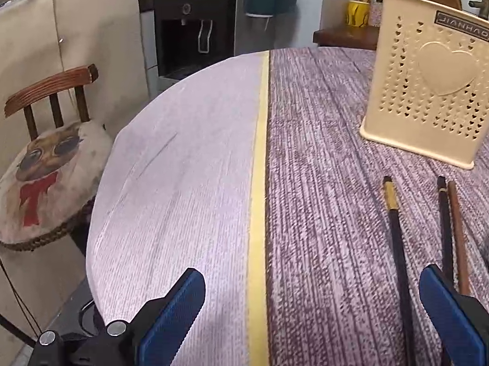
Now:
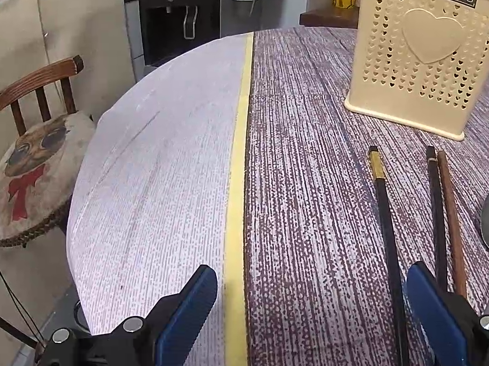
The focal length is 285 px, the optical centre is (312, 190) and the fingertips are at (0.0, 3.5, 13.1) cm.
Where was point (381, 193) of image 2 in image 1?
[394, 223]
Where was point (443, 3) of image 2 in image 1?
[459, 36]
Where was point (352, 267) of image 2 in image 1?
[367, 294]
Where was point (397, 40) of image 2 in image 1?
[414, 72]
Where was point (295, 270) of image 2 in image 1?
[314, 297]
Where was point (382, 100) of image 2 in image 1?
[397, 129]
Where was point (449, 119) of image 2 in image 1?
[460, 149]
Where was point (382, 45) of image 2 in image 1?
[398, 76]
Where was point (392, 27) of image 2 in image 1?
[409, 59]
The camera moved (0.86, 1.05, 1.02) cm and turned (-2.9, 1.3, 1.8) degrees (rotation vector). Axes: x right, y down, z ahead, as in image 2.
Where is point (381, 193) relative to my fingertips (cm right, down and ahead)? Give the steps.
In image 1: (394, 223)
Lens distortion: too large to triangulate
Depth by eye ≈ 19.2 cm
Right of the camera ≈ 4.8 cm
Down from the camera ≈ 0.2 cm
From the fingertips = (right, down, depth) − fingertips = (4.8, 0.2, 19.2) − (0.0, 3.5, 13.1) = (4.8, -3.3, 6.1) cm
Would closing now pinch that exact spot? no
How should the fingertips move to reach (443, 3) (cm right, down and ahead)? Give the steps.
In image 1: (459, 36)
Lens distortion: too large to triangulate
Depth by eye ≈ 18.0 cm
Right of the camera ≈ 10.9 cm
Down from the camera ≈ -15.5 cm
From the fingertips = (right, down, depth) − fingertips = (10.9, -15.5, 18.0) − (0.0, 3.5, 13.1) = (10.9, -19.0, 4.9) cm
Would closing now pinch that exact spot? no
